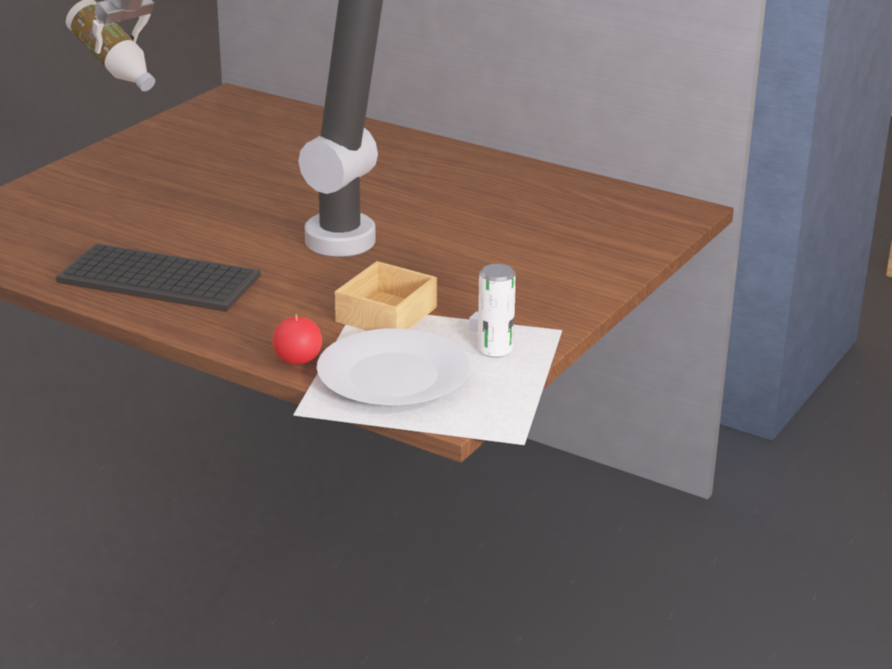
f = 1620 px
If you stretched a string from the bottle at pixel <113, 47> straight to the bin at pixel <386, 298>, how long would it be? Round it. Answer: 0.7 m
Give the depth of the bottle at pixel <113, 47> relative to the camera. Round it. Answer: 2.8 m
is the keyboard at pixel <160, 276> further away than 2 m from cam
Yes or no? Answer: yes
Tell me: the spot at <363, 170> or the spot at <301, 56>, which is nearer the camera? Answer: the spot at <363, 170>
The spot at <119, 10> or the plate at pixel <393, 366>: which one is farther away from the camera? Answer: the spot at <119, 10>
Would you say the bin at pixel <386, 298> or the spot at <388, 442> is farther from the camera? Answer: the spot at <388, 442>
Please compare the spot at <352, 203> and the spot at <375, 435> and say which is nearer to the camera. Answer: the spot at <352, 203>
